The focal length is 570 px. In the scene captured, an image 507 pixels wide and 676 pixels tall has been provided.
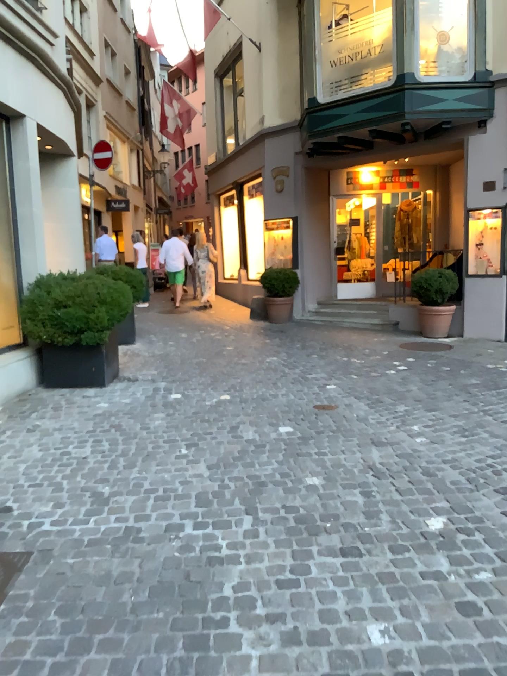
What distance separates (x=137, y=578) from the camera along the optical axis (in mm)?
2297

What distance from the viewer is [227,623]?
2018 mm

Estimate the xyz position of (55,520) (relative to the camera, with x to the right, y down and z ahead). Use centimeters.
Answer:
(-98, 94, 281)

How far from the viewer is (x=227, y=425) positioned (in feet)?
14.0

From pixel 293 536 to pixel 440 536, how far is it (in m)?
0.68

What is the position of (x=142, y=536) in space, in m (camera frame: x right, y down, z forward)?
(-0.51, 0.96, 2.63)

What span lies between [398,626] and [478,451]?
6.44 feet

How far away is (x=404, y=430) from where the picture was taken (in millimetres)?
4102

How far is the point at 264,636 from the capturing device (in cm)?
194

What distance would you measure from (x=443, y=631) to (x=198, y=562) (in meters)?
1.00

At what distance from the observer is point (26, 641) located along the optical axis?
1923mm

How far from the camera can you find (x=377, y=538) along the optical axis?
2.58m

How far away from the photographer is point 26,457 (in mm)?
3668

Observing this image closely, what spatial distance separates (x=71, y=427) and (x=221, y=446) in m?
1.19

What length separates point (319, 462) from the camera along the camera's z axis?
3.52 meters

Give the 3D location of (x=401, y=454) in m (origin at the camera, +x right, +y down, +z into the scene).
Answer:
(0.96, 0.80, 3.65)
